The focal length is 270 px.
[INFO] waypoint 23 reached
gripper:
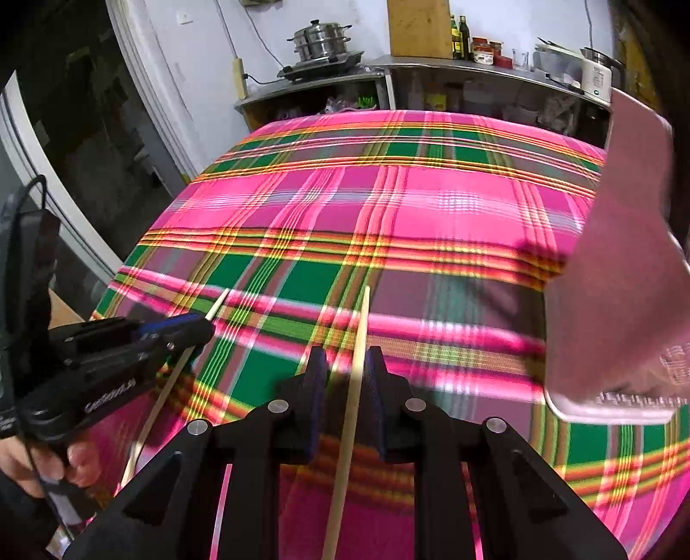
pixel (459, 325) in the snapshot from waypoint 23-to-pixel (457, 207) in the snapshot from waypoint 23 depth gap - 2.3 inches
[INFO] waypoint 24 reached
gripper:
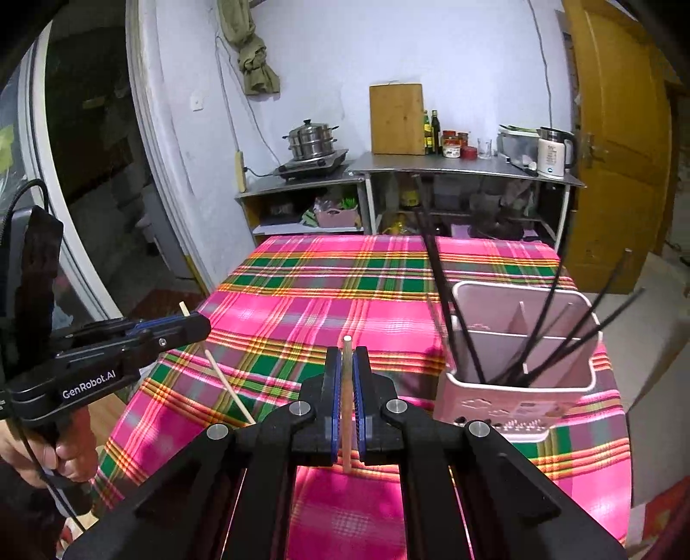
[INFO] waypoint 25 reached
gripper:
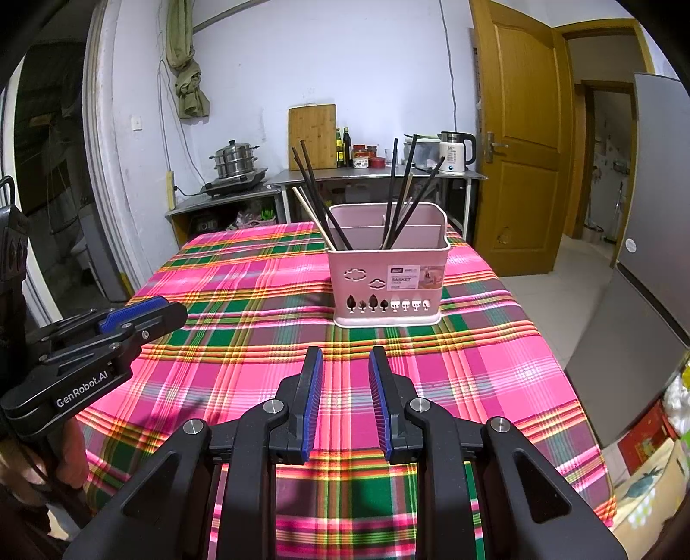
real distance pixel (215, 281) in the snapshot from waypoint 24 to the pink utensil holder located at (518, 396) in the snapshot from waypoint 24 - 59.7 inches
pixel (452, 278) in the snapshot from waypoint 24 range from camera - 18.2 inches
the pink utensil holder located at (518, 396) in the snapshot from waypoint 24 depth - 6.8 inches
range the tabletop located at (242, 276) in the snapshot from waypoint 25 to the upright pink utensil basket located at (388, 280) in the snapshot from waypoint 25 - 12.3 inches
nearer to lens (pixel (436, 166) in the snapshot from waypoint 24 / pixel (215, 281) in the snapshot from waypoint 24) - pixel (436, 166) in the snapshot from waypoint 24
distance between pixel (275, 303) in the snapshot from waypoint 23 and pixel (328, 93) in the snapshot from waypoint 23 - 48.9 inches
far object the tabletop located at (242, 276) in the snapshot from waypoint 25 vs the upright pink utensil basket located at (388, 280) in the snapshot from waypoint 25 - the tabletop
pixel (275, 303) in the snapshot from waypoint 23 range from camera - 7.2 inches
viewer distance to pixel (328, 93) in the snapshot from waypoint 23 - 39.4 inches
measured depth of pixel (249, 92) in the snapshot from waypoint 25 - 53.0 inches
